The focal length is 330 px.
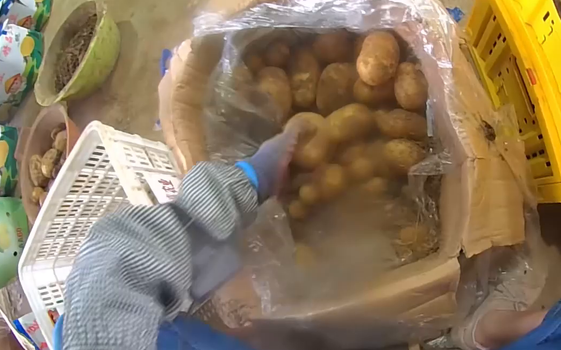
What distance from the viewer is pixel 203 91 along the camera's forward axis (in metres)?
0.567

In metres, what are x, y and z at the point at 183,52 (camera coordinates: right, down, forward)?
(-0.176, -0.211, 0.529)

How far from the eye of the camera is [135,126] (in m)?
0.926

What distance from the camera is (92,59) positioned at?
2.807 feet

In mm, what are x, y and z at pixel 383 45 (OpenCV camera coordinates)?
(157, -216, 492)

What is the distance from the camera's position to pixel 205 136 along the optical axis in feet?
1.824

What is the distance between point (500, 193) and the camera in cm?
37.0

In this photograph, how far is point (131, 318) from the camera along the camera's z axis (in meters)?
0.224

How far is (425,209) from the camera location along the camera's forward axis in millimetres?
510

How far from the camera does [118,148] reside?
549 mm

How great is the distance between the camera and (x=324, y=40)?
59.9cm

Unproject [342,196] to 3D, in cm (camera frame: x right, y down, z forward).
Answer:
(11.2, 3.8, 58.8)

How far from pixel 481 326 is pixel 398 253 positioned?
199 mm

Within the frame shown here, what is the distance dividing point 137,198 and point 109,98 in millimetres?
705
